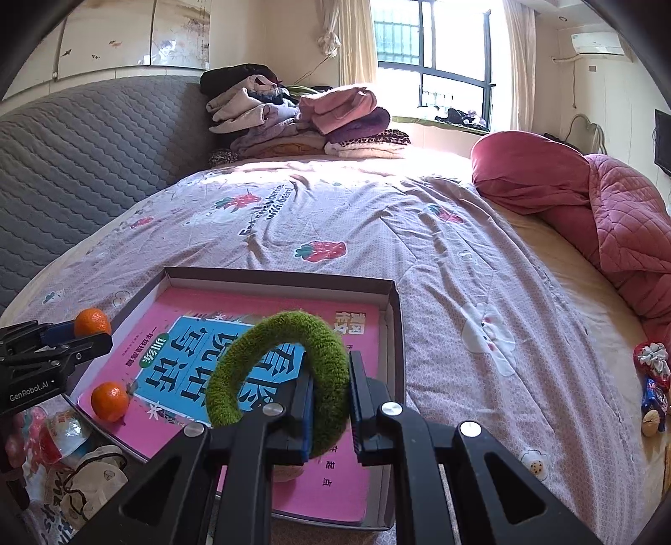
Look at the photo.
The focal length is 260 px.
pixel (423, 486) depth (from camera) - 0.044 metres
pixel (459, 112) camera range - 2.147 metres
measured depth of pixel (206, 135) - 1.030 metres
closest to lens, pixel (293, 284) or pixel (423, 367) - Pixel (423, 367)
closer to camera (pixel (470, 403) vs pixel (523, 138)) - Pixel (470, 403)
